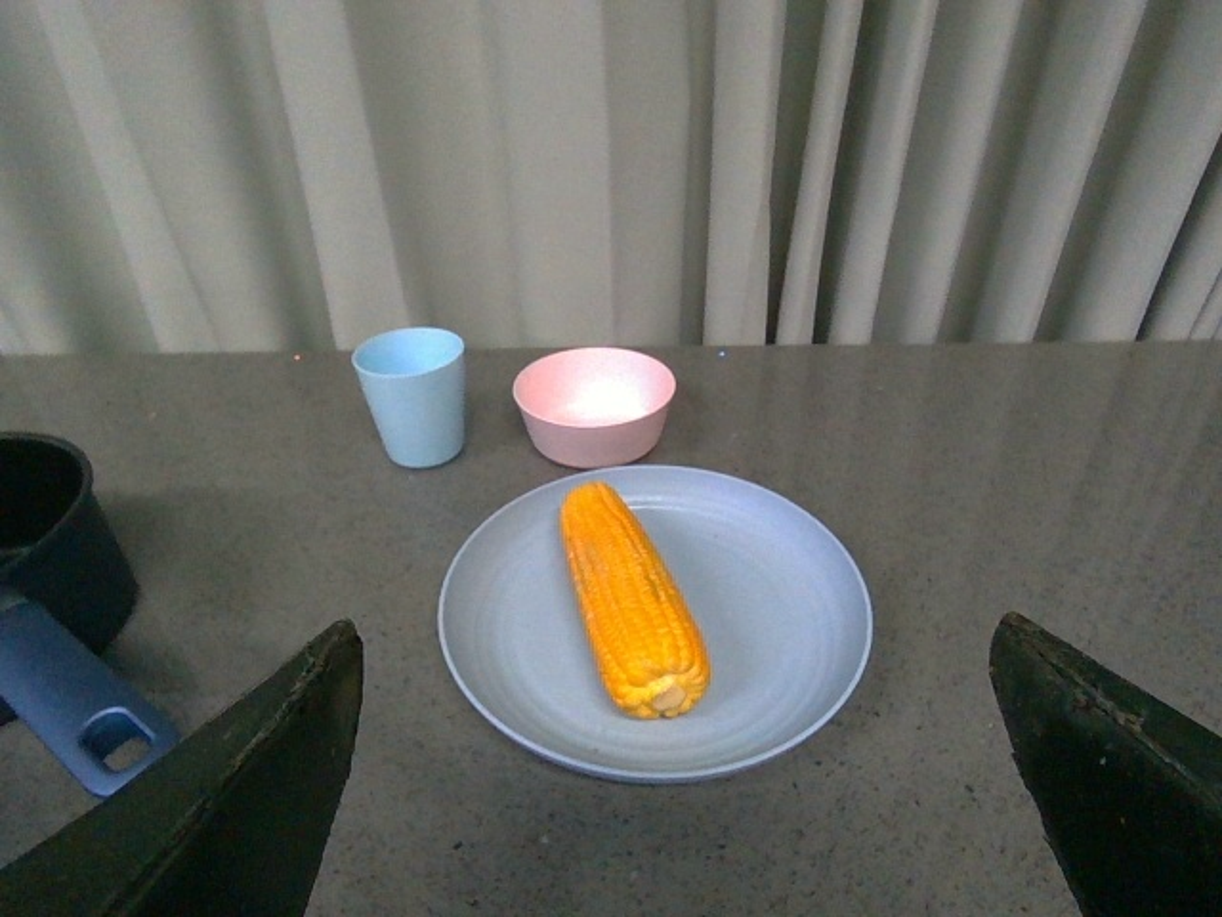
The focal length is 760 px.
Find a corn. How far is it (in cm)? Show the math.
Position in the image: (642, 631)
Opposite edges: (582, 615), (675, 584)
Size in the image = √((675 - 582)² + (615 - 584)²) = 98 px
Physical size ≈ 4.9 cm
Distance = focal length × physical size / size in the image = 760 × 4.9 / 98 = 38.0 cm
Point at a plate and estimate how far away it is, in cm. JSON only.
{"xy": [774, 591], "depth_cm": 43.7}
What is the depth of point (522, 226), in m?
0.669
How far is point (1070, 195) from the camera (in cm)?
63.7
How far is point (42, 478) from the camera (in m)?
0.445
